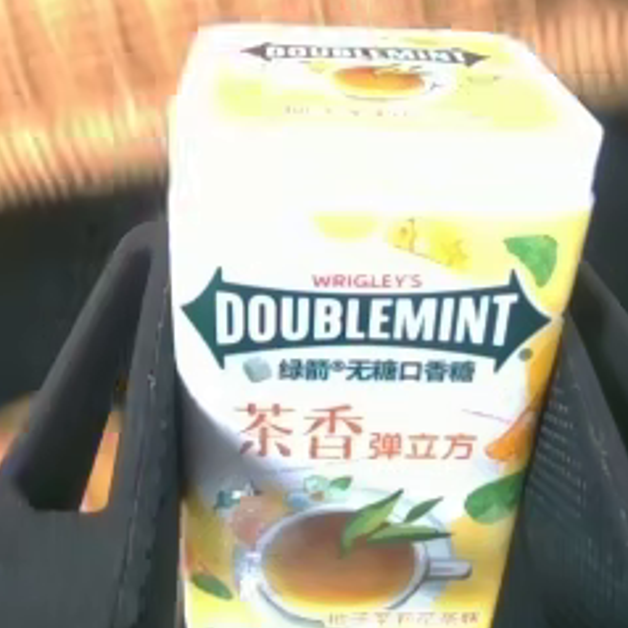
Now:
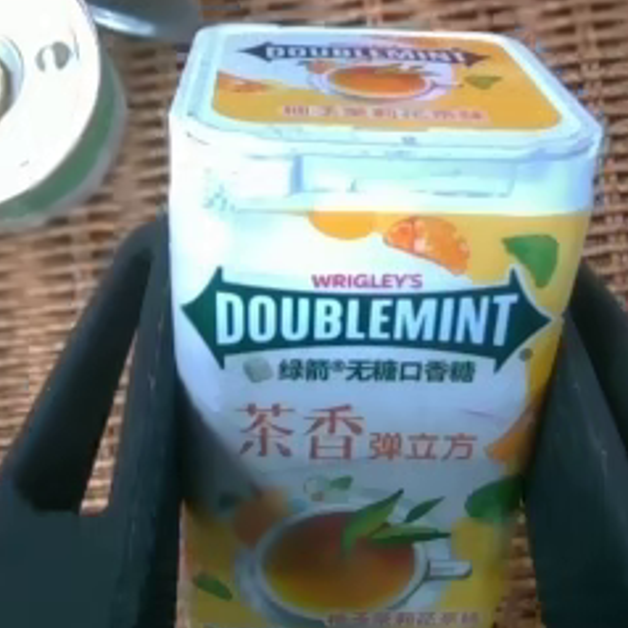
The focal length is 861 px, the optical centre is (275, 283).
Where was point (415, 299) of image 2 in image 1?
moved
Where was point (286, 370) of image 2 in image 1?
moved
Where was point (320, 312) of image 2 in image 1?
moved
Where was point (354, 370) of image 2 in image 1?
moved
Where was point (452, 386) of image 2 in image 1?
moved
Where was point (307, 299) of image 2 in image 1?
moved
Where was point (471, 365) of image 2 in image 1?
moved
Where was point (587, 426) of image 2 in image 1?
on the gripper
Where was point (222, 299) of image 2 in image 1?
moved
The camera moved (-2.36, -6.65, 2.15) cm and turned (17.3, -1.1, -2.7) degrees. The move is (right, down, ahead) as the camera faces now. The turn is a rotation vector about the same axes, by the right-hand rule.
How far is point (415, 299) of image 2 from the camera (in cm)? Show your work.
Same point in image 1: it moved, so can't triangulate
Depth by eye ≈ 9.4 cm
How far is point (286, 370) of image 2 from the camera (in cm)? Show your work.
Same point in image 1: it moved, so can't triangulate
Depth by eye ≈ 9.8 cm
